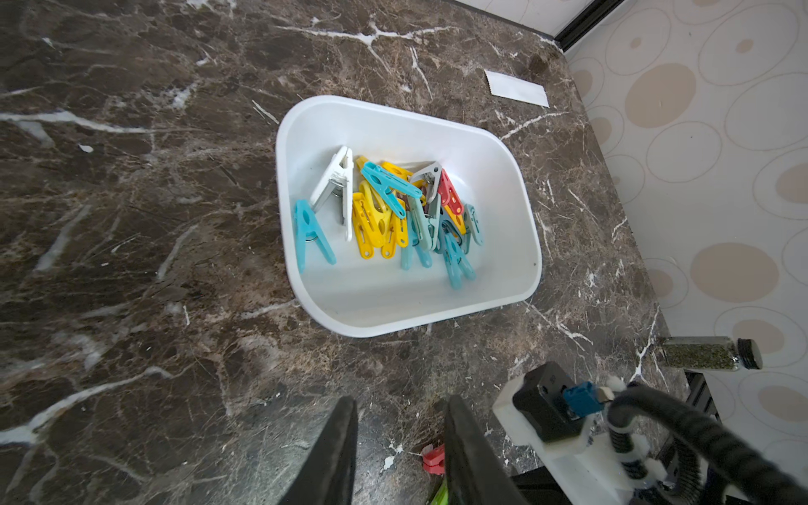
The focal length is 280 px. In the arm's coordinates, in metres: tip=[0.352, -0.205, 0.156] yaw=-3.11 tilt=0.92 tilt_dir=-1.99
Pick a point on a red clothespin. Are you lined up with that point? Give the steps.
Red clothespin: at (450, 198)
Where the gripper would land if it went straight down: (307, 381)
Offset right in the image ≈ 0.132 m
Offset up in the image ≈ 0.169 m
Image right, in the arm's axes = (cos(yaw), sin(yaw)) = (cos(-3.11), sin(-3.11)) = (-1.000, -0.032)
Image up, in the arm's axes = (-sin(yaw), cos(yaw)) = (0.032, -1.000)
Move = offset right × image right + offset up × image up = 0.132 × (-1.000, -0.032) + 0.169 × (0.032, -1.000) = (-0.127, -0.173) m
Goal = tip + move = (0.352, -0.205) + (-0.127, -0.173) = (0.225, -0.378) m
Length of the move = √((-0.127)² + (-0.173)²) = 0.215 m
Lined up (within 0.02 m)? 0.215 ≥ 0.02, so no
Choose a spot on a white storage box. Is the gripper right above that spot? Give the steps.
White storage box: at (363, 297)
Where the gripper would land if it went straight down: (307, 381)
Offset right in the image ≈ 0.041 m
Offset up in the image ≈ 0.063 m
Image right, in the arm's axes = (cos(yaw), sin(yaw)) = (cos(-3.11), sin(-3.11)) = (-1.000, -0.032)
Image up, in the arm's axes = (-sin(yaw), cos(yaw)) = (0.032, -1.000)
Move = offset right × image right + offset up × image up = 0.041 × (-1.000, -0.032) + 0.063 × (0.032, -1.000) = (-0.039, -0.064) m
Goal = tip + move = (0.352, -0.205) + (-0.039, -0.064) = (0.313, -0.269) m
Length of the move = √((-0.039)² + (-0.064)²) = 0.075 m
Lined up (within 0.02 m)? 0.075 ≥ 0.02, so no
